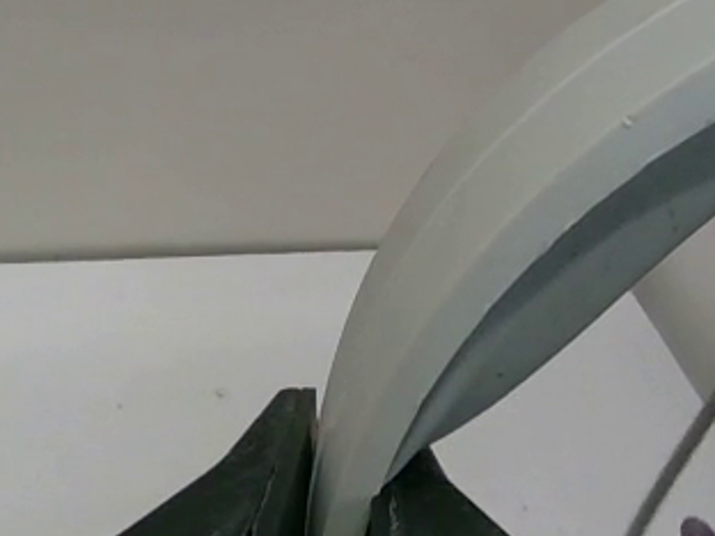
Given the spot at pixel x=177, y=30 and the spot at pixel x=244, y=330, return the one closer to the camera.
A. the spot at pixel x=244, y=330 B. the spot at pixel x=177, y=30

B.

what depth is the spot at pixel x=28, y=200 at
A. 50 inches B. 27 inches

B.

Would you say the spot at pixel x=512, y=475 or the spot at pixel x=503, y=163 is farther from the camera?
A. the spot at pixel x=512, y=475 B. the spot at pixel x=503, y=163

A.

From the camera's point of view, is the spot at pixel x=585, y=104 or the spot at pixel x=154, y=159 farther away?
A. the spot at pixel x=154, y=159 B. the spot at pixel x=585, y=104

A.

